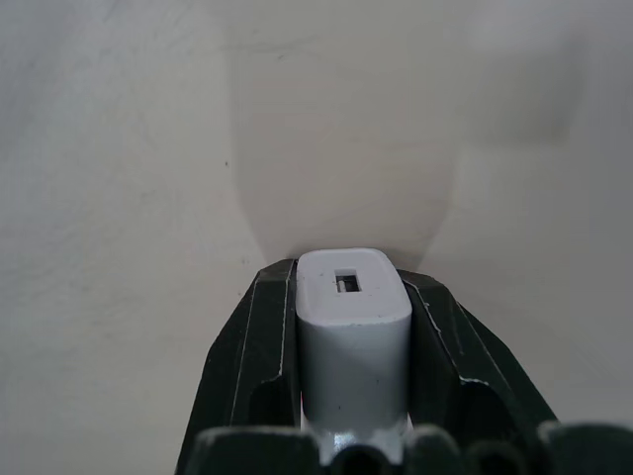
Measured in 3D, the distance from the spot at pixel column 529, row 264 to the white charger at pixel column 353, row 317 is two inches.
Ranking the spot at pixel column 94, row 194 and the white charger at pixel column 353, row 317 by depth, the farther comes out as the spot at pixel column 94, row 194.
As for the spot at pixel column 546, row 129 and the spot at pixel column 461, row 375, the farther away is the spot at pixel column 546, row 129.
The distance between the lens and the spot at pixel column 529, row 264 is four inches.
